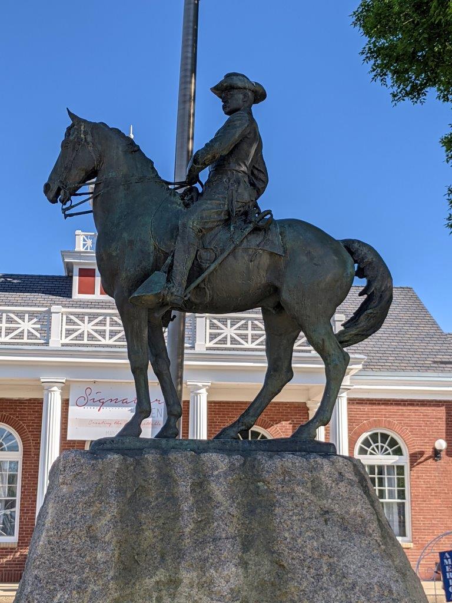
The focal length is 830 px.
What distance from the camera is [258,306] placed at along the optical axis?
6.00 m

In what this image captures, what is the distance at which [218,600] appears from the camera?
15.3 ft

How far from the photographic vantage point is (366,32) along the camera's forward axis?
11.3 m

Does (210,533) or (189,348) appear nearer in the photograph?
(210,533)

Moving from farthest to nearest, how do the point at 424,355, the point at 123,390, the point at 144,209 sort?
the point at 424,355
the point at 123,390
the point at 144,209

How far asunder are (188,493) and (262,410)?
119 cm

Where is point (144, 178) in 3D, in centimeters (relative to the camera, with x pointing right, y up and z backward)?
(-57, 86, -588)

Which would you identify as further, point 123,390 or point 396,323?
point 396,323

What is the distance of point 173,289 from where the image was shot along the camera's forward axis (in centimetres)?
536

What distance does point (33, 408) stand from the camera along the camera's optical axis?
71.7 feet

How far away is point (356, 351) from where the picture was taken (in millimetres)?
23734

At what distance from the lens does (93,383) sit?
20.6 m

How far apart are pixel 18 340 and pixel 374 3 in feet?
43.1

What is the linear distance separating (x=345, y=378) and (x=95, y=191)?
50.8 feet

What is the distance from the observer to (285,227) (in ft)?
18.9

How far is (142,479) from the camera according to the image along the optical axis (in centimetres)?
495

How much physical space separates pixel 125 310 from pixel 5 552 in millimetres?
17005

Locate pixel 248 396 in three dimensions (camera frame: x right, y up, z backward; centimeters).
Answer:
(59, -254, -2227)

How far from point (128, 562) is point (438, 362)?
20164 millimetres

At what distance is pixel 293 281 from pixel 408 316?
70.6 ft

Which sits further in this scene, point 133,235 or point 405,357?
point 405,357

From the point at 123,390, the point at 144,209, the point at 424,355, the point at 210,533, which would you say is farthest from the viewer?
the point at 424,355

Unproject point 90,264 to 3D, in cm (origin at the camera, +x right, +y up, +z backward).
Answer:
(-413, 114, -2552)
